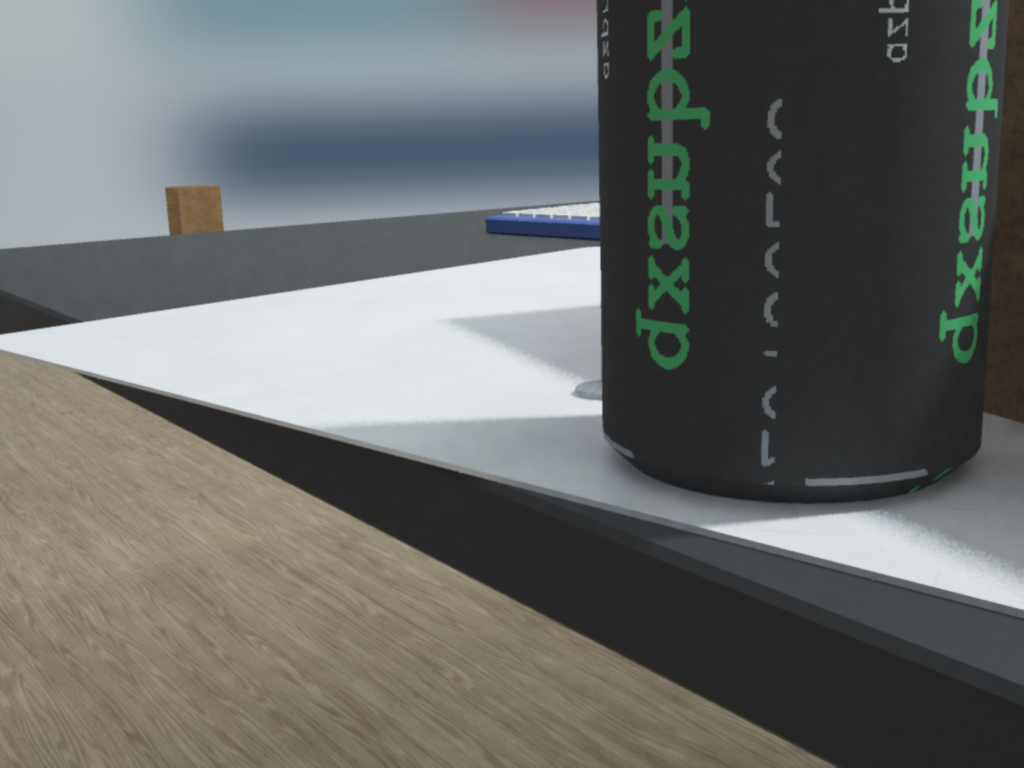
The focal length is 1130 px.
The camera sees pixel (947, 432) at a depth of 24 cm.
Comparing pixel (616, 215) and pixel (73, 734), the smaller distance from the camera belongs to pixel (616, 215).
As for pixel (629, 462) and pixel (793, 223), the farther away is pixel (629, 462).
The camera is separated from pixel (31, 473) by 268 cm.
